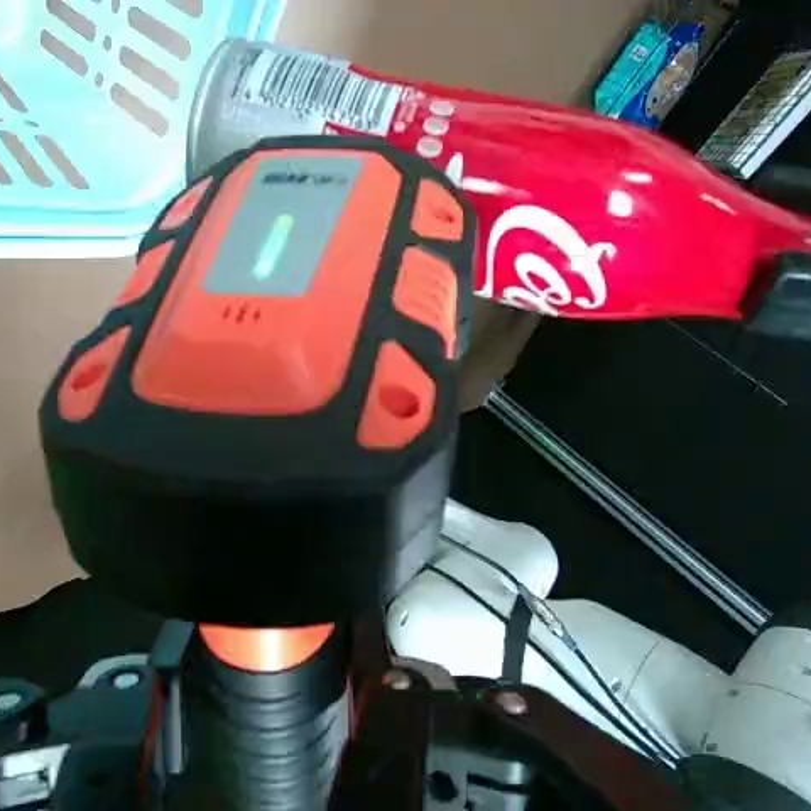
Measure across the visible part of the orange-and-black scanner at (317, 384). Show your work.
Real size ≈ 6.3 cm
Opposite edges: (68, 357), (456, 399)
Apparent size = √((456 − 68)² + (399 − 357)²) = 390 px
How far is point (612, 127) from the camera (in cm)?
18.3
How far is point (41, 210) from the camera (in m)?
0.302
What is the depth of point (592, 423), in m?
1.295
